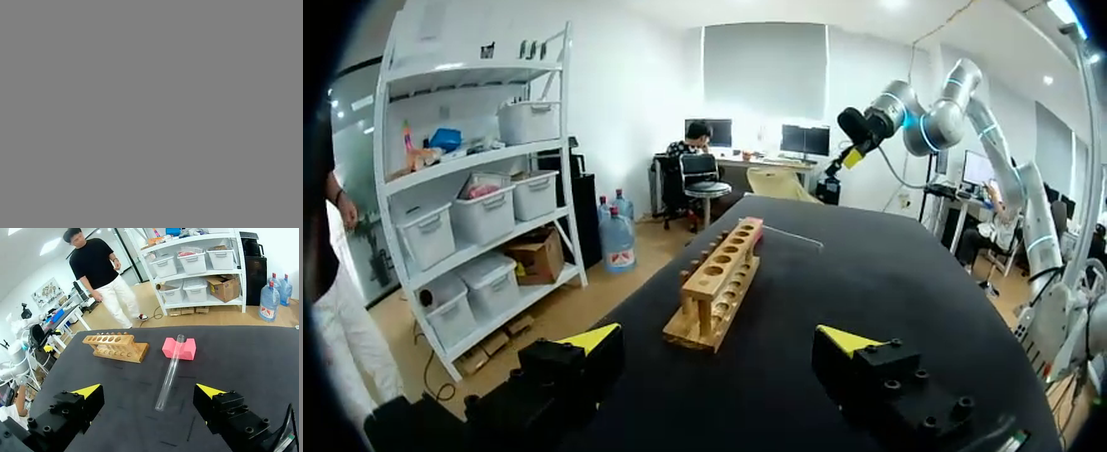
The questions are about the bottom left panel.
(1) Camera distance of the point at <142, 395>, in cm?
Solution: 29.2 cm
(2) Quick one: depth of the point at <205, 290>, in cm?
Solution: 131.6 cm
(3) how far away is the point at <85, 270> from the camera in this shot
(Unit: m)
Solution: 1.096 m
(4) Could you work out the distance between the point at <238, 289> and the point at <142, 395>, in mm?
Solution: 1627 mm
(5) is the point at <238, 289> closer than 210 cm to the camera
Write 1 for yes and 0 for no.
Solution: 1
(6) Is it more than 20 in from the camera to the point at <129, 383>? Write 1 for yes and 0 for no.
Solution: 0
